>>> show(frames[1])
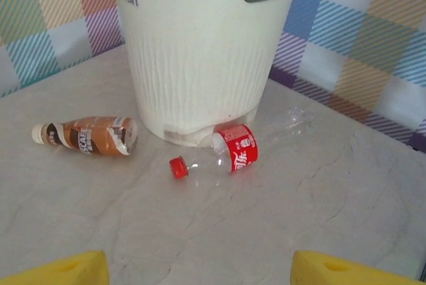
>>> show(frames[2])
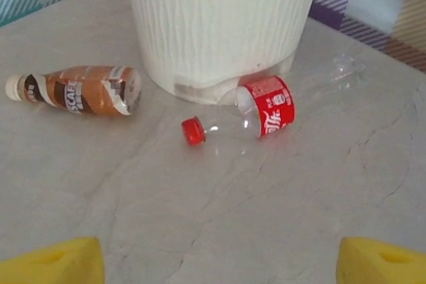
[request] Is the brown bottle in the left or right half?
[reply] left
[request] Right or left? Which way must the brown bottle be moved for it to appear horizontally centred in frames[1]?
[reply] right
